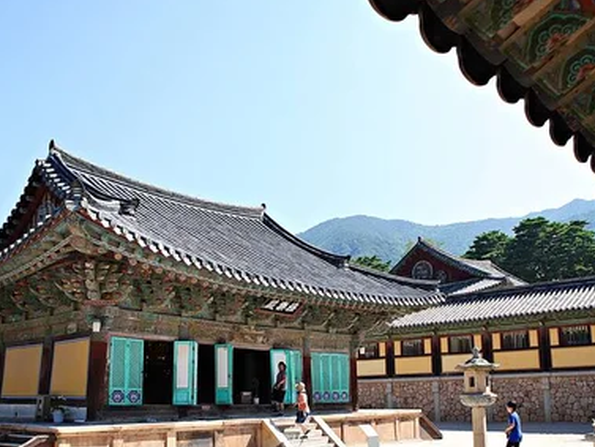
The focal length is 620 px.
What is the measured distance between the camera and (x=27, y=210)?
17921 millimetres

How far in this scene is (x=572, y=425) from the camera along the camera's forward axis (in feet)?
82.8

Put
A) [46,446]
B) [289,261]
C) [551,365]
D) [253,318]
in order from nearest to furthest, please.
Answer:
1. [46,446]
2. [253,318]
3. [289,261]
4. [551,365]

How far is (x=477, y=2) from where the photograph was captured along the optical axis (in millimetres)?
2620

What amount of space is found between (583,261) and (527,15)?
6041 cm

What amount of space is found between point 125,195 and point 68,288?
5.89m

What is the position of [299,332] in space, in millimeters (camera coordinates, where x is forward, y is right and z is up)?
(18271, 41, -3238)

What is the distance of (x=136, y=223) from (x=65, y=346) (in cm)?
333

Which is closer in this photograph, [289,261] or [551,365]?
[289,261]

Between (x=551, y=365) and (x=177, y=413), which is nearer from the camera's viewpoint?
(x=177, y=413)

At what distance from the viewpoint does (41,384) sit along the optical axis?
579 inches

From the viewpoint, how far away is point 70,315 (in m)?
14.4

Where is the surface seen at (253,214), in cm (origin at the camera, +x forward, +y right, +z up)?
(2392, -171, 34)

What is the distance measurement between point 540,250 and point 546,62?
6068 cm

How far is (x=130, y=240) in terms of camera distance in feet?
38.6

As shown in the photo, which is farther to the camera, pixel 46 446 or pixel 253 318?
pixel 253 318

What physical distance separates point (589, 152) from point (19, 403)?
600 inches

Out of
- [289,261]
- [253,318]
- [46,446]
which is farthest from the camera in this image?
[289,261]

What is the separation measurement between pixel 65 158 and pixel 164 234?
4.53 m

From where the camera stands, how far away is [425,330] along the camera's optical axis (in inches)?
1212

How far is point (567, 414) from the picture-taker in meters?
26.5

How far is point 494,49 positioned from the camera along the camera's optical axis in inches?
114

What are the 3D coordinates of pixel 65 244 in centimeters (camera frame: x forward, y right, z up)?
(1193, -446, -40)
